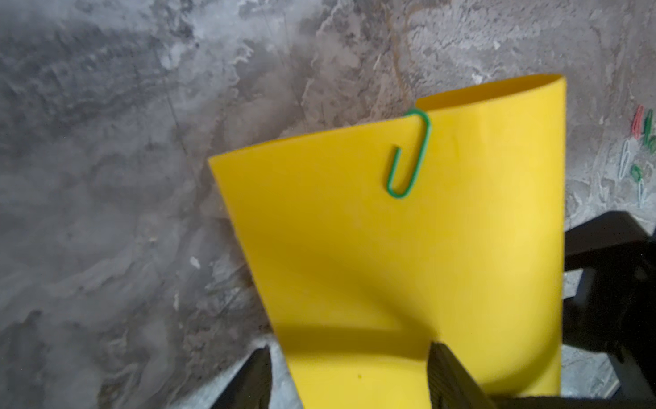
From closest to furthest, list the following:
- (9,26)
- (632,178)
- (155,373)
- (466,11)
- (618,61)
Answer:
(9,26) → (155,373) → (466,11) → (618,61) → (632,178)

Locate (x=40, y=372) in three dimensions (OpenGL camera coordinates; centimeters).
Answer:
(-7.2, -3.9, -8.3)

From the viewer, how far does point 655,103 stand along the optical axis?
0.719 ft

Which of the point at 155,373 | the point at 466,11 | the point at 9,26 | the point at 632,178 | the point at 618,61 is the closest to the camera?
the point at 9,26

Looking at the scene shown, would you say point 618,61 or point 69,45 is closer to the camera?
point 69,45

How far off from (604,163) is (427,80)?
174mm

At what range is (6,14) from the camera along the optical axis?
0.222 feet

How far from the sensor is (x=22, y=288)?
3.08 inches

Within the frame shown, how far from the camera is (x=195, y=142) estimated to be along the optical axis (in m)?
0.09

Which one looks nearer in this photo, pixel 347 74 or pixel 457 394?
pixel 457 394

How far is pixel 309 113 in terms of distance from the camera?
0.10m

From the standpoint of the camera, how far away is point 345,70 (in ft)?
0.34

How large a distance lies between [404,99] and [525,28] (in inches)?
3.27

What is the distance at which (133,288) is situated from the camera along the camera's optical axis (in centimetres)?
8.8

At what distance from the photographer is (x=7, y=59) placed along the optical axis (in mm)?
69

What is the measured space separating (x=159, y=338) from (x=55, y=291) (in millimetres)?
28

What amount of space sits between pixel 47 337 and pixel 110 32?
7.3 cm

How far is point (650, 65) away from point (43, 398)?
36.8 centimetres

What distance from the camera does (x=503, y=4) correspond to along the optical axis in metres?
0.13

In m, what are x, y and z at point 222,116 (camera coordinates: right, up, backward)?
(-0.030, 0.024, -0.089)

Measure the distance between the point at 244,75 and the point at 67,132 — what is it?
0.04m

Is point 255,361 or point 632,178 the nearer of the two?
point 255,361

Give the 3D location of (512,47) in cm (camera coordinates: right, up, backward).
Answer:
(9.0, 7.1, -13.6)
